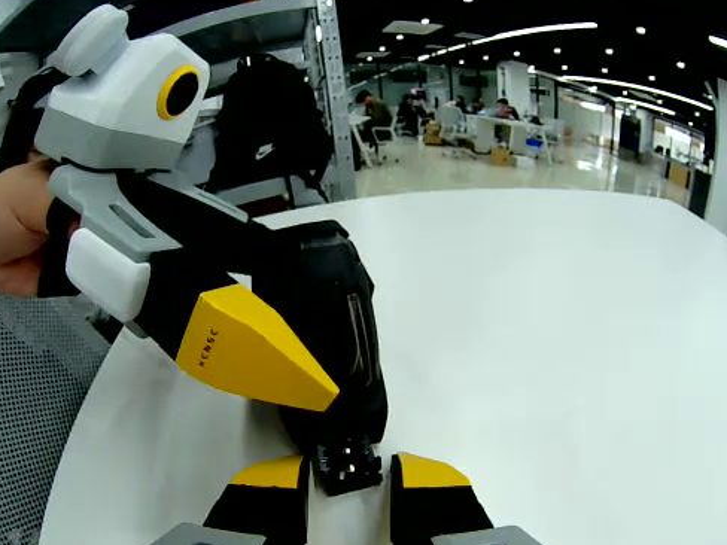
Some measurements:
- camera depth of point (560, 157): 3.958m
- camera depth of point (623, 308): 0.204m
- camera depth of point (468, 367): 0.180m
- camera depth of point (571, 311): 0.211m
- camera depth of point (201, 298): 0.072m
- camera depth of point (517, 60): 4.442m
